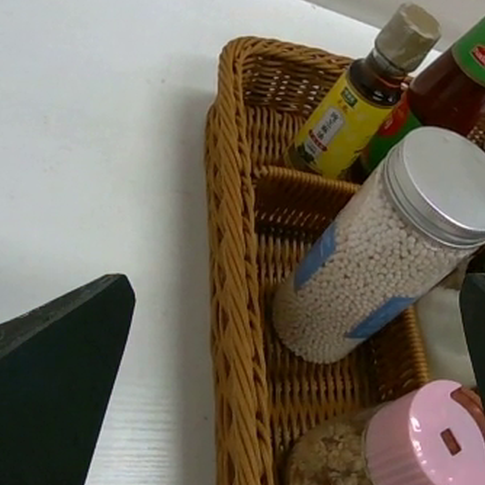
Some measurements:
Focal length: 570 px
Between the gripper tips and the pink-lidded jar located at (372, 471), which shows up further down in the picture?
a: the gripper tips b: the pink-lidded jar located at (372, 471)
b: the pink-lidded jar located at (372, 471)
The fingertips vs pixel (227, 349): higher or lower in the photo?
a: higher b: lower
a: higher
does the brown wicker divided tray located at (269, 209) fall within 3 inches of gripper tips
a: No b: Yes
a: No
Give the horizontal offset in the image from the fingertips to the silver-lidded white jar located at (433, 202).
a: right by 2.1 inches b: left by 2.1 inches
a: right by 2.1 inches
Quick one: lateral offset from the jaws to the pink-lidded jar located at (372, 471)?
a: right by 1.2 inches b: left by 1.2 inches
a: right by 1.2 inches
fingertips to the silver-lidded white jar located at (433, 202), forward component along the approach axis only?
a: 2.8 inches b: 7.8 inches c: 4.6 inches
a: 2.8 inches
